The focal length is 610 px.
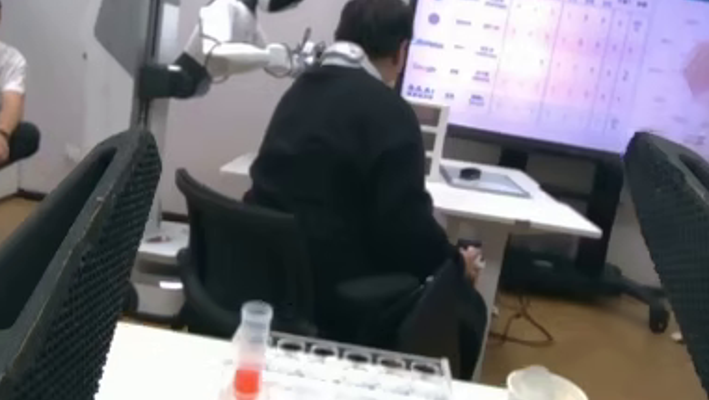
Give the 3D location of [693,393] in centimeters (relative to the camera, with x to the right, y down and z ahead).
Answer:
(137.2, 78.3, 248.0)

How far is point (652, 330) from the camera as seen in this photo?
3.05 m

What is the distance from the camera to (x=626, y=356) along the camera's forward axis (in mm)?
2746

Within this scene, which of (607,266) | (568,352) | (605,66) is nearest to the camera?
(568,352)

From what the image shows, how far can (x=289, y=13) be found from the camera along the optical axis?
10.973ft

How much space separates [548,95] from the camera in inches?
123.12

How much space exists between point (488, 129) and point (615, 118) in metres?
0.65

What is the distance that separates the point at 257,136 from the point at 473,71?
1322 mm

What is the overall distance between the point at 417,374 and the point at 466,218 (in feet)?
3.67

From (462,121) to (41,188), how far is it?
2592mm

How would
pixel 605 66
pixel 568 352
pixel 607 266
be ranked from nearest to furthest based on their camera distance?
pixel 568 352
pixel 605 66
pixel 607 266

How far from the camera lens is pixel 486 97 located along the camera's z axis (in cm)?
315.6

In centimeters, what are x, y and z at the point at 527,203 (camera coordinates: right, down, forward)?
(60.5, 1.2, 212.6)

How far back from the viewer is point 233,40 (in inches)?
80.79

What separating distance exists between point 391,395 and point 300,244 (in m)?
0.46

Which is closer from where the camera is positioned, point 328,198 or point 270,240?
point 270,240

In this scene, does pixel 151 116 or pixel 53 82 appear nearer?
pixel 151 116

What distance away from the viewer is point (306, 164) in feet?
4.39

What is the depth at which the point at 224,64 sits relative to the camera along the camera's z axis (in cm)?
186.4

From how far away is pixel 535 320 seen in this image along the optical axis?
2981 millimetres

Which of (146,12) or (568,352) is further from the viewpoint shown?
(568,352)

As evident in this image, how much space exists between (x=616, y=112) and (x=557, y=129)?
30.9cm

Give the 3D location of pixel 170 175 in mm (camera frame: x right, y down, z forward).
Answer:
(-1136, -151, 3710)
